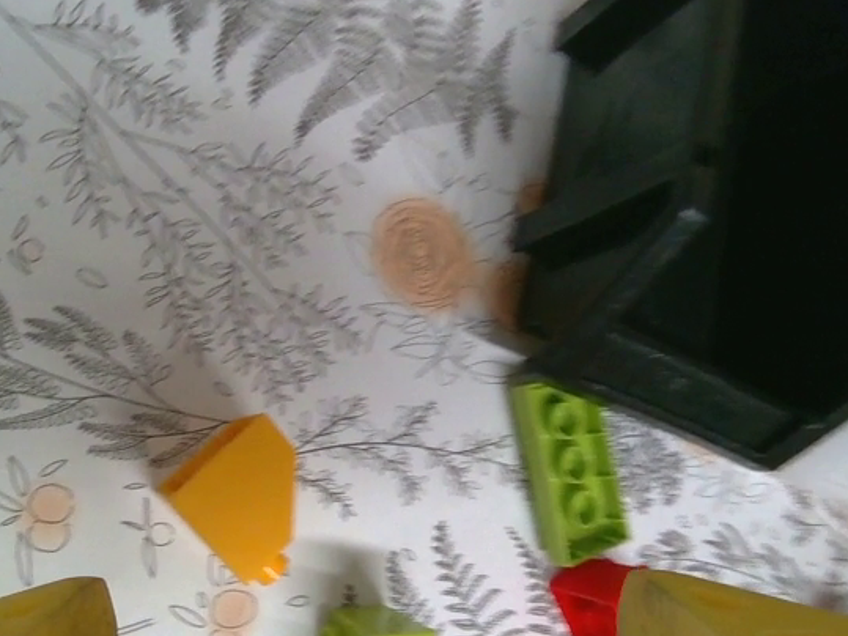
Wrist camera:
After swapping the long green brick located at <560, 427> with the orange lego located at <232, 493>, is the orange lego located at <232, 493> on the right or left side of the long green brick located at <560, 427>, as seen by the camera?
A) right
B) left
A) right
Suppose the picture is drawn on a screen starting at its top row. Which shows up first, the red lego located at <586, 589> or the orange lego located at <232, 493>?
A) the orange lego
B) the red lego
A) the orange lego
If the photo were read like a map with north at the top, which of the red lego located at <586, 589> or the long green brick located at <560, 427> would be further south?
A) the red lego
B) the long green brick
A) the red lego
If paper is unrolled rightward across the image from beyond both, which of the orange lego located at <232, 493> or the red lego located at <586, 589> vanishes under it first?
A) the red lego
B) the orange lego
B) the orange lego
Hand placement for shoving the red lego located at <586, 589> toward the gripper: left or right side of it, from the camera's view?
A) left
B) right
B) right
Towing the long green brick located at <560, 427> and the orange lego located at <232, 493> away from the lens together, is the long green brick located at <560, 427> the trailing one?
A) no
B) yes
A) no
